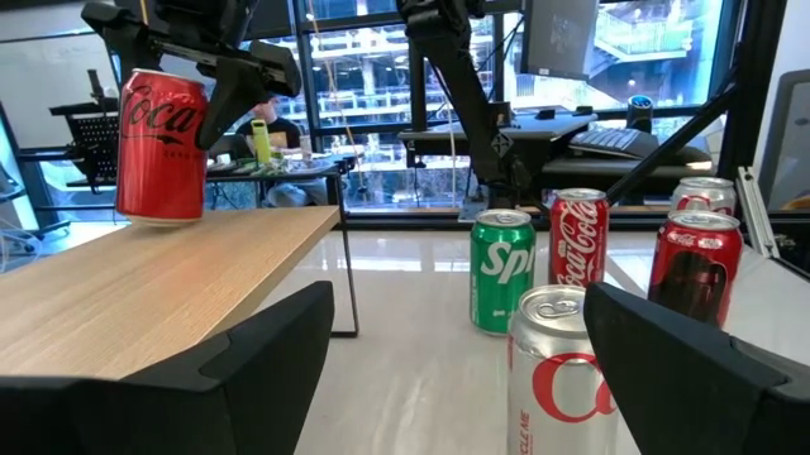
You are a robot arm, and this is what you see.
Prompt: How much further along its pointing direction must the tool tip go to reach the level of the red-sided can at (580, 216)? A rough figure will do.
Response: approximately 13 in

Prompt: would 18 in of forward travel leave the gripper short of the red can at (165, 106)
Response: no

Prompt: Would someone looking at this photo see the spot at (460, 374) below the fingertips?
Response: yes

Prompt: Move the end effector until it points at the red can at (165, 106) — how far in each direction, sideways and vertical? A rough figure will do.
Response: 8 in left, 2 in up

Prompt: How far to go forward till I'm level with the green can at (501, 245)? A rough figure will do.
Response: approximately 10 in

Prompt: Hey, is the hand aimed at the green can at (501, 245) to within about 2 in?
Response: no

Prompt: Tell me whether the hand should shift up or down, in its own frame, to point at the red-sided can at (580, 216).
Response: down

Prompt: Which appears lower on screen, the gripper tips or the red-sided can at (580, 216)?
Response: the gripper tips

